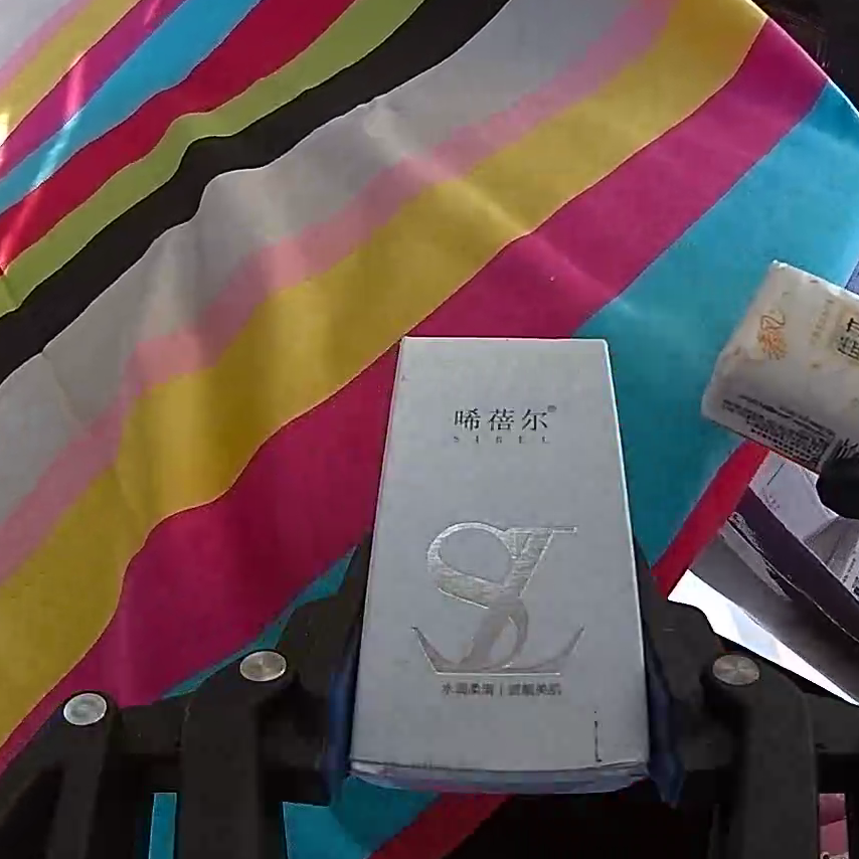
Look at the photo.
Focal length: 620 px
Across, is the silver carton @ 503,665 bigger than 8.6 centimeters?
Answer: no
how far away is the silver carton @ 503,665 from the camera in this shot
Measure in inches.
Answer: Close to 3.4 inches.
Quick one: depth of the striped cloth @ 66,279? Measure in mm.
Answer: Somewhere near 263 millimeters.
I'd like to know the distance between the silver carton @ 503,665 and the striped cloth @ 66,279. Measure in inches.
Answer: 11.8 inches
